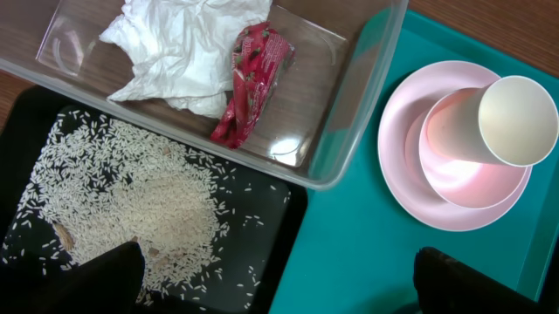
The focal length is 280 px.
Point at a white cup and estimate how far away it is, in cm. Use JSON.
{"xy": [495, 127], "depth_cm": 26.3}
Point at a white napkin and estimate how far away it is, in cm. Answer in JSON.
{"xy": [173, 34], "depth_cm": 26.1}
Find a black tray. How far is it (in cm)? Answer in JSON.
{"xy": [257, 247], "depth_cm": 30.0}
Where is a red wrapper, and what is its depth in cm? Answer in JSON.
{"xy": [263, 51], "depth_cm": 26.1}
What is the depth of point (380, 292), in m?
0.315
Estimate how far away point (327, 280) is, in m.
0.307
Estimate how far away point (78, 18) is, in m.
0.283
